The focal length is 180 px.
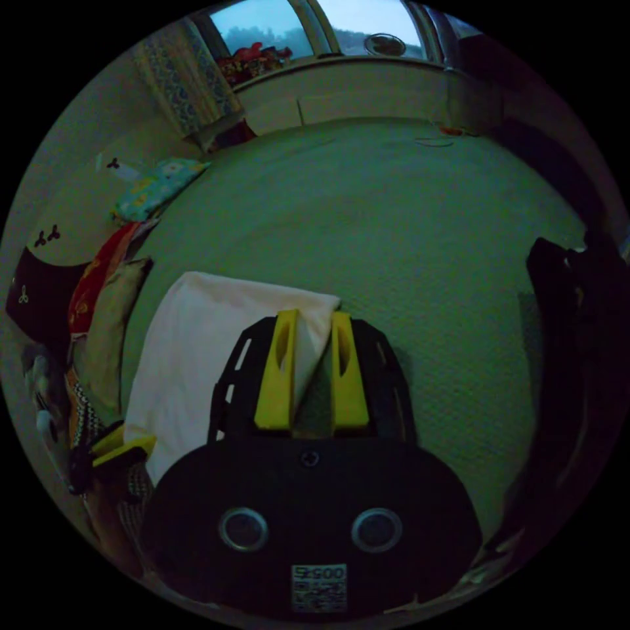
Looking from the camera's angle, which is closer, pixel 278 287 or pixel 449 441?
pixel 449 441

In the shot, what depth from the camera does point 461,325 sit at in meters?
0.190

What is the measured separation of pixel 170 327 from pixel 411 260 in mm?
447

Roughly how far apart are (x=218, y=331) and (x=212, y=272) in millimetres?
155

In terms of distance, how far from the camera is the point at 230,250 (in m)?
0.361

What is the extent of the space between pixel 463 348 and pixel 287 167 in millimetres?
728

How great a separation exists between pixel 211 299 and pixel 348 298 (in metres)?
0.237

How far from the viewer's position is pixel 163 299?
1.157ft

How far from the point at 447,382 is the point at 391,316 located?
103 millimetres

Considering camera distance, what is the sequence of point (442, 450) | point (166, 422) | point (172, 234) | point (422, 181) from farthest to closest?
1. point (172, 234)
2. point (422, 181)
3. point (166, 422)
4. point (442, 450)

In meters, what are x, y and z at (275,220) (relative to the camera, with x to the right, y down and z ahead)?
(-0.089, -0.218, 0.366)

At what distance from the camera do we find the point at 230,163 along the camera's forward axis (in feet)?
2.769

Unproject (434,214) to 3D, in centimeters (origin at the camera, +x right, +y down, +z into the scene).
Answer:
(22.1, -19.8, 27.2)

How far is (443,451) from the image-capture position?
14.2cm

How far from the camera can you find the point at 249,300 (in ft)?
0.900

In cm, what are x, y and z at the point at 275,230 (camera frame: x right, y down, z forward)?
(-8.4, -18.7, 35.0)

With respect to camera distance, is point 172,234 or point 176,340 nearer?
point 176,340

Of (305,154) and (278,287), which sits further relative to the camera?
(305,154)

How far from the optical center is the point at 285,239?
1.075 ft

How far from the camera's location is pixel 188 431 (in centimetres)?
21.4

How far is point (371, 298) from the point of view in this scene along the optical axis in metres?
0.236

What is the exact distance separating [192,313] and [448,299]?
0.415m

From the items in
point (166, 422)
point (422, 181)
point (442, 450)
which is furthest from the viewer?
point (422, 181)
